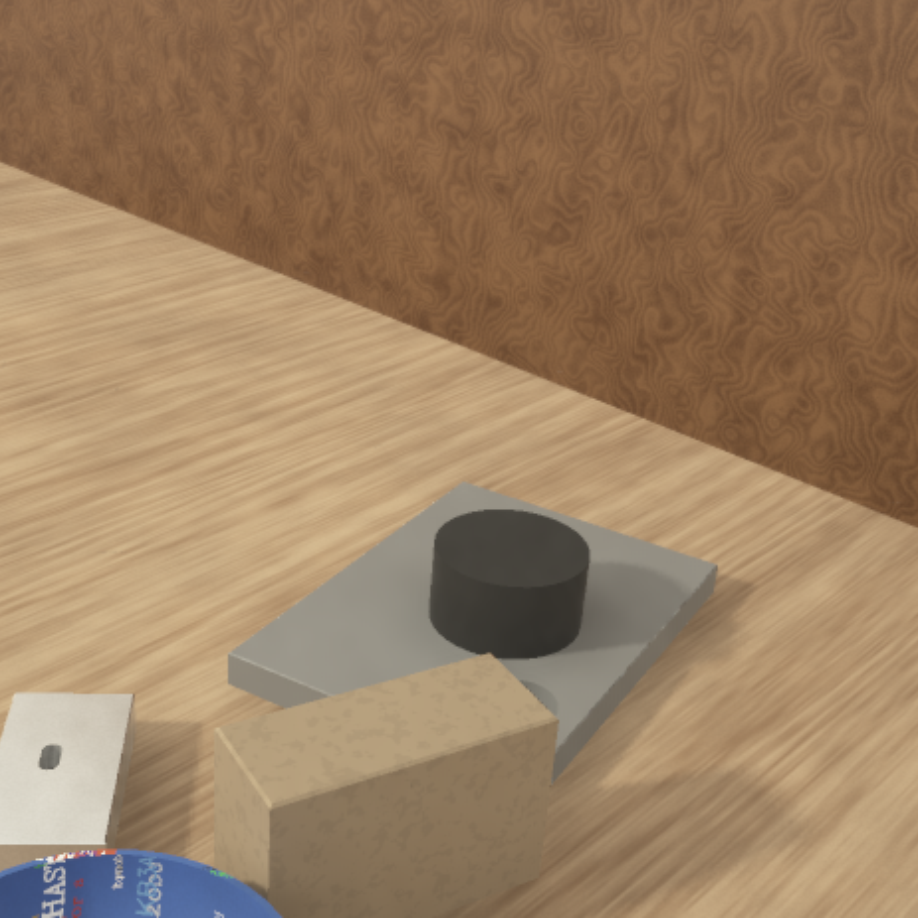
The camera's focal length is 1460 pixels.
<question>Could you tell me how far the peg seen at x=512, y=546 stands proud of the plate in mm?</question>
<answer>26</answer>
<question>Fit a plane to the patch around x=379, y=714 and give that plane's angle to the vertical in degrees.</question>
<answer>90</answer>
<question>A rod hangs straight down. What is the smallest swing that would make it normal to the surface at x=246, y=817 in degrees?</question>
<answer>90</answer>
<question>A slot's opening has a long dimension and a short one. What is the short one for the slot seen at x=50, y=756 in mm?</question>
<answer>5</answer>
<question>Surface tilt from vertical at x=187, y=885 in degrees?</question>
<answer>11</answer>
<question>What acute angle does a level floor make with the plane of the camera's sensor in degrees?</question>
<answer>64</answer>
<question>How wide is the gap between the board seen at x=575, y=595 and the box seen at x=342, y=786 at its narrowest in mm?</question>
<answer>7</answer>
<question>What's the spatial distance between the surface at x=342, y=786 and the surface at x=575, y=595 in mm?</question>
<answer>143</answer>
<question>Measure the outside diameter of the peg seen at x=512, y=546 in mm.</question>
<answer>50</answer>
